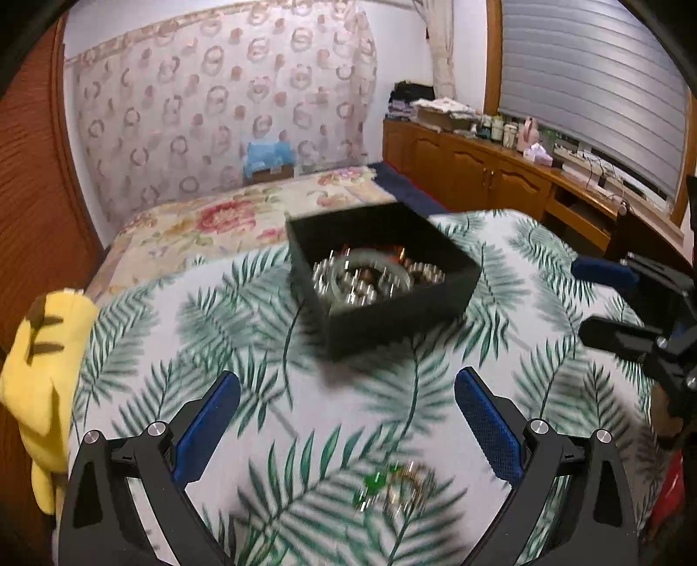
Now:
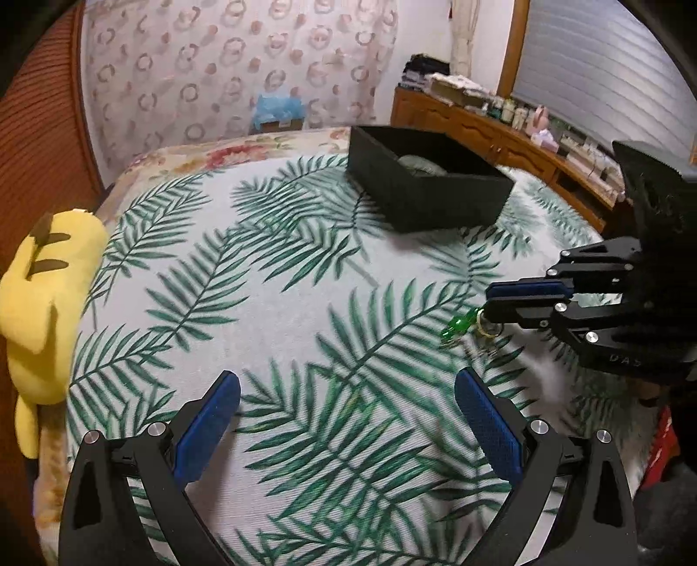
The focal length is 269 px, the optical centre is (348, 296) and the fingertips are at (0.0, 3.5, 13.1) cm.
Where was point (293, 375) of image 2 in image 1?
[220, 520]
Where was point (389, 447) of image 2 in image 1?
out of view
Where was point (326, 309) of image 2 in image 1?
[247, 464]
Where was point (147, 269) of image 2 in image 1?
[111, 400]
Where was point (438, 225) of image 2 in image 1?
[384, 339]
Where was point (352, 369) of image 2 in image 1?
[266, 522]
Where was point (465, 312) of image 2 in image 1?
[394, 463]
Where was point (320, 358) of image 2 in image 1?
[240, 509]
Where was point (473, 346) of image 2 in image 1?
[397, 498]
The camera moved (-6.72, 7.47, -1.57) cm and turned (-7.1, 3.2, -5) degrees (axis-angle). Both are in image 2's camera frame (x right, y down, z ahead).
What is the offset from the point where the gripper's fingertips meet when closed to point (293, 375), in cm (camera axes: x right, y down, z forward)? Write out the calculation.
Match in image 1: (220, 520)
Lens distortion: too large to triangulate
Depth ≈ 13.2 cm
Right of the camera ≈ -2.8 cm
Down from the camera ≈ 4.0 cm
From the fingertips = (right, down, depth) − fingertips = (-2.8, 4.0, 13.2) − (0.0, 3.5, 13.1) = (-2.8, 0.5, 0.1) cm
Is that point where the fingertips would close? maybe
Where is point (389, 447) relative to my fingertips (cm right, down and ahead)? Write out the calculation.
Match in image 1: out of view, so can't triangulate
Depth ≈ 11.3 cm
Right of the camera ≈ 2.0 cm
Down from the camera ≈ 7.2 cm
From the fingertips = (right, down, depth) − fingertips = (2.0, 7.2, 11.3) − (0.0, 3.5, 13.1) = (2.0, 3.7, -1.8) cm
Is that point where the fingertips would close? no
